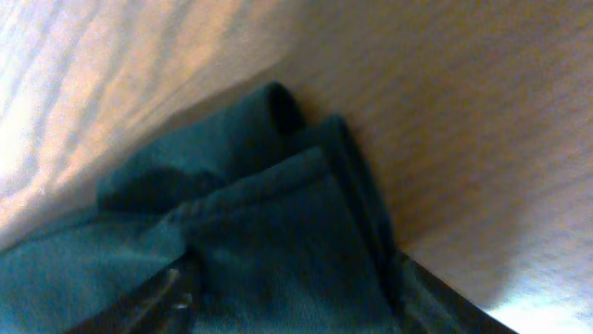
Camera distance of point (123,195), in centimeters? about 13 centimeters
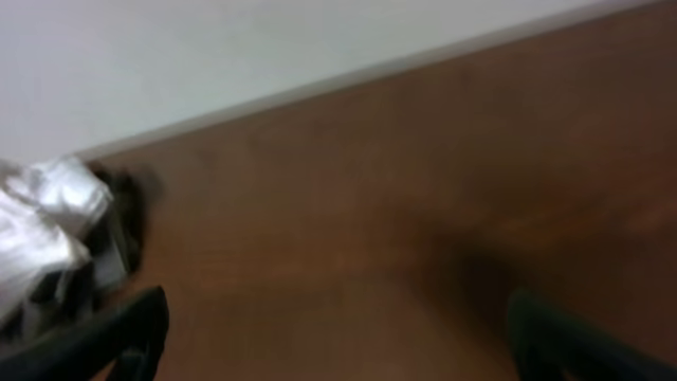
Camera distance of point (617,325), in centimeters? about 26 centimeters
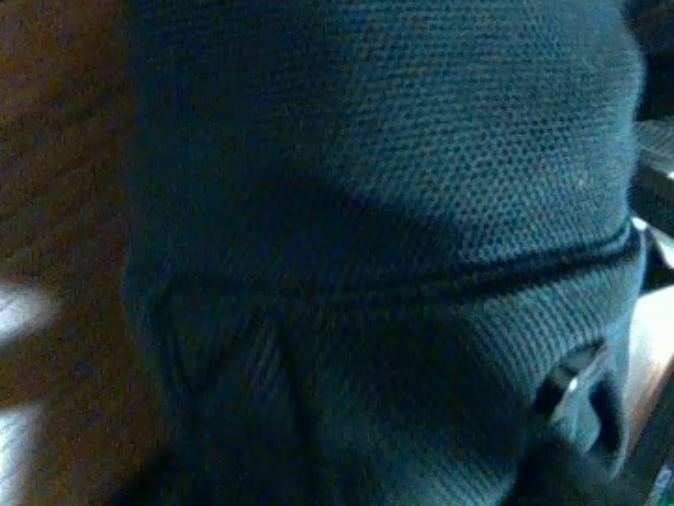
Camera distance of point (90,281), in centimeters? about 10 centimeters
